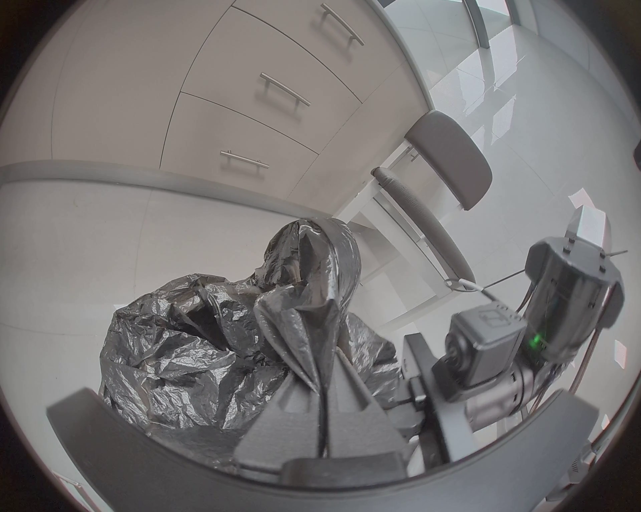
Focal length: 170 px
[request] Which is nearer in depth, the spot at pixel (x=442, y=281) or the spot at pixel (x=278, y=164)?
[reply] spot at pixel (x=442, y=281)
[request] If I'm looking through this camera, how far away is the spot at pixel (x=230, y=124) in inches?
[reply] 13.7
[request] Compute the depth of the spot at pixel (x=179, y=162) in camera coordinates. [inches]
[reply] 14.0
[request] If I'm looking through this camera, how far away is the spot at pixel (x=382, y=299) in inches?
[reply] 36.9
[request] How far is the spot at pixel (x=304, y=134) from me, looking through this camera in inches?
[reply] 18.1
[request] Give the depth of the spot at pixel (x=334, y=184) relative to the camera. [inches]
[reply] 27.7
